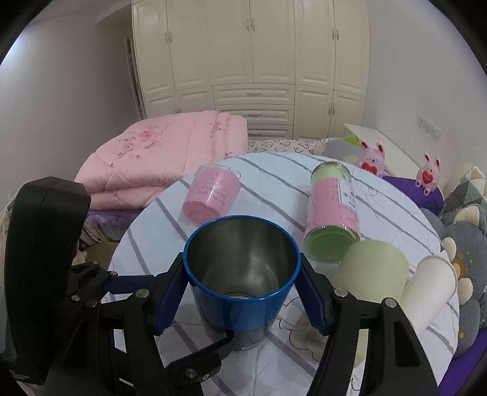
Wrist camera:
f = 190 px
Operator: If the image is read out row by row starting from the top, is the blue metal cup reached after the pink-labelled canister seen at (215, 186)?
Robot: Yes.
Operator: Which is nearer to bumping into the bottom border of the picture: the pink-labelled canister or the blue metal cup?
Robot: The blue metal cup.
